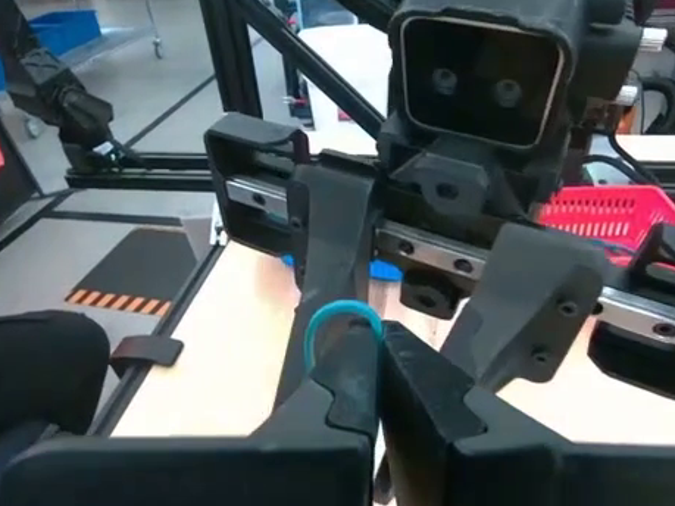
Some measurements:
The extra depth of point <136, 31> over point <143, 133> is 1.01 m.
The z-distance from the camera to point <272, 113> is 2.71 m.
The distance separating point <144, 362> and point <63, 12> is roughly 4.02 m.
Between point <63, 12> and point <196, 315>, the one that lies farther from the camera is point <63, 12>.
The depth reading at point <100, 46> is 3.48 m.
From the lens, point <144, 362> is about 0.40 m away.
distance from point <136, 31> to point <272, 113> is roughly 2.02 m
